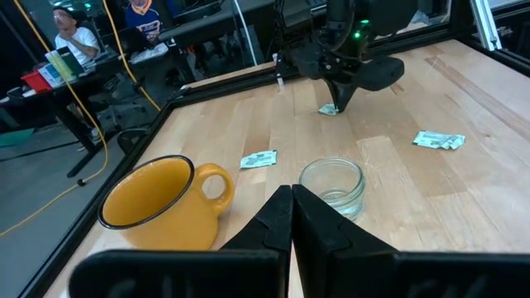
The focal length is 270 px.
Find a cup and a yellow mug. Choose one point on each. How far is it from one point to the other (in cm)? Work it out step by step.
Cup: at (332, 177), depth ≈ 33.1 cm
Yellow mug: at (168, 178), depth ≈ 34.5 cm
Difference in the image plane ≈ 20.8 cm
Depth difference = 34.5 - 33.1 = 1.4 cm
Total distance = sqrt(difference in the image plane^2 + depth difference^2) = sqrt(20.8^2 + 1.4^2) = 20.8 cm
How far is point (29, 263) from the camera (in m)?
1.75
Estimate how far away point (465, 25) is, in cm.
59.8
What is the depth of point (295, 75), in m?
0.69
